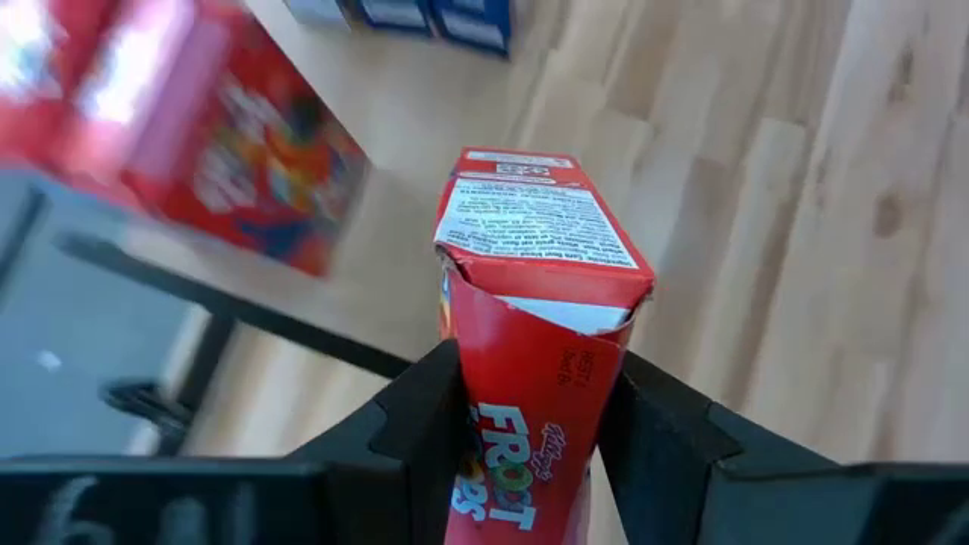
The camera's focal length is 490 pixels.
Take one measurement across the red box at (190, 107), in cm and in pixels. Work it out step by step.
Real size ≈ 12.1 cm
Edge pixels: (93, 71), (364, 173)
Apparent size = √((364 − 93)² + (173 − 71)²) = 290 px
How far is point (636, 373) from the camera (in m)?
0.086
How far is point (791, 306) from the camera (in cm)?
37.5
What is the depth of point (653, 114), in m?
0.416
